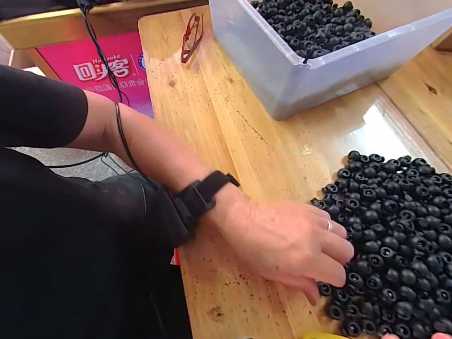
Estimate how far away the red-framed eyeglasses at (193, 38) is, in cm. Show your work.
Opposite edges: (202, 13), (185, 64)
True size ≈ 10.8 cm
Apparent size = √((202 − 185)² + (64 − 13)²) = 54 px
Focal length ≈ 230 px
Distance from the camera = focal length × true size / apparent size = 230 × 10.8 / 54 = 46.0 cm
